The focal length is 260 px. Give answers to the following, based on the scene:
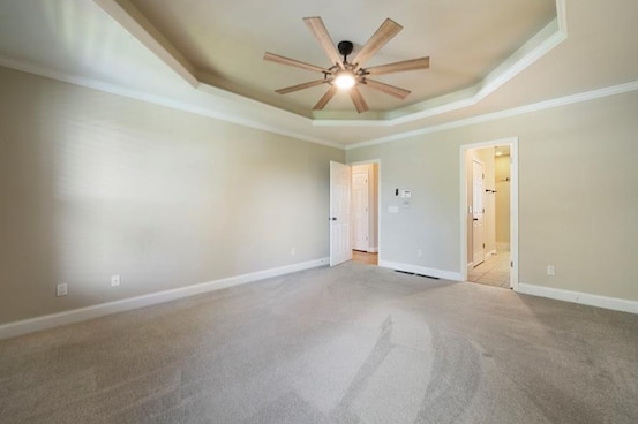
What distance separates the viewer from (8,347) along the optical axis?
8.00 feet

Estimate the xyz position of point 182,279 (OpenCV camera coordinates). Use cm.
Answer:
(-176, 87, 358)

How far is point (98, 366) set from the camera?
213 centimetres

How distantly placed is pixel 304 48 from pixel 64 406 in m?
3.22

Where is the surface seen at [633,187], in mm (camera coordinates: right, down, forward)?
(3521, -278, 2696)

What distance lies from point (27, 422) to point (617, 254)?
5.25 meters

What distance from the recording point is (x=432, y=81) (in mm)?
3176

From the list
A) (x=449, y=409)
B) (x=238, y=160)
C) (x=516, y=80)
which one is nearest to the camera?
(x=449, y=409)

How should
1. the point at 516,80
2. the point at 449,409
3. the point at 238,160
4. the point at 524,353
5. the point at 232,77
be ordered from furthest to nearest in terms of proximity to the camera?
the point at 238,160 → the point at 232,77 → the point at 516,80 → the point at 524,353 → the point at 449,409

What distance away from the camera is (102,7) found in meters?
1.77

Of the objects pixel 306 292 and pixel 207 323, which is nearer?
pixel 207 323

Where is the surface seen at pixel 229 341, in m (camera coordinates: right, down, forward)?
(-0.79, 1.15, 2.44)

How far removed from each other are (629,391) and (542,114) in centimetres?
309

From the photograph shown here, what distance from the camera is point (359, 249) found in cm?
706

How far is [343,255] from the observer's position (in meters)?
5.51

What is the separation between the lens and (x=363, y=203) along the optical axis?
693 centimetres

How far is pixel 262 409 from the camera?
5.37 feet

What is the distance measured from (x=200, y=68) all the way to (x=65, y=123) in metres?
1.45

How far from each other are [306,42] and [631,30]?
263 cm

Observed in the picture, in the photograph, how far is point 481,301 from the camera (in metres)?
3.21

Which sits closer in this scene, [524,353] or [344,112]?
[524,353]

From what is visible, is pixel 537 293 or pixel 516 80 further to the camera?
pixel 537 293

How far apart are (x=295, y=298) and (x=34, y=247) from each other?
2.67m
